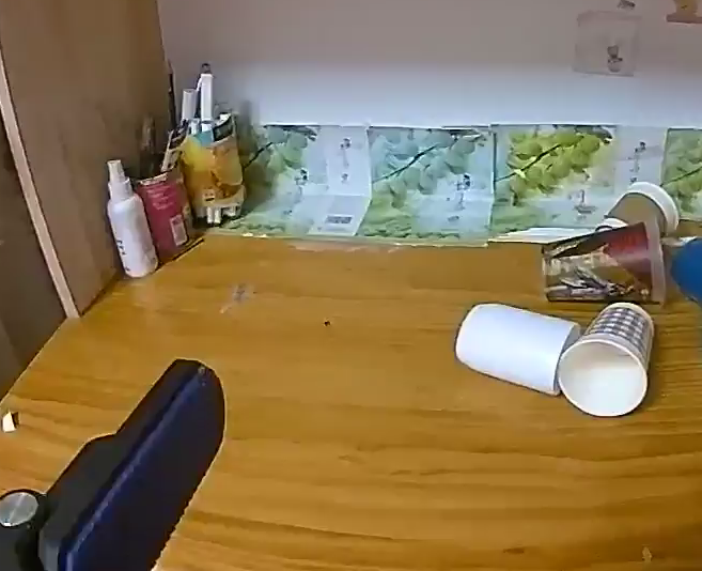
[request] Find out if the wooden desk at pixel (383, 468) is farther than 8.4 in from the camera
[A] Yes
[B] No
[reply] [A] Yes
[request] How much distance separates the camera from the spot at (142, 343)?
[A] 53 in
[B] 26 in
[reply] [B] 26 in
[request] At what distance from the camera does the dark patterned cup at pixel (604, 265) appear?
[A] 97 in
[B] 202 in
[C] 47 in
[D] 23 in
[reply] [D] 23 in
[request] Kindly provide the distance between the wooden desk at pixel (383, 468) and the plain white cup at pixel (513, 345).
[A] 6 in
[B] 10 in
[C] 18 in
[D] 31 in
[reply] [A] 6 in
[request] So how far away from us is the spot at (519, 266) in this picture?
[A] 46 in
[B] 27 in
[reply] [B] 27 in
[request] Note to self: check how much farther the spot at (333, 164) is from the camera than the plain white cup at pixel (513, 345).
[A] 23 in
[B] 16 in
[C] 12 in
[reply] [C] 12 in
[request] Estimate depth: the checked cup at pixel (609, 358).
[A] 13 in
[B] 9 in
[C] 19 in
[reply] [C] 19 in
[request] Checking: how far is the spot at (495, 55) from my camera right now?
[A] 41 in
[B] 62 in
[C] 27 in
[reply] [C] 27 in
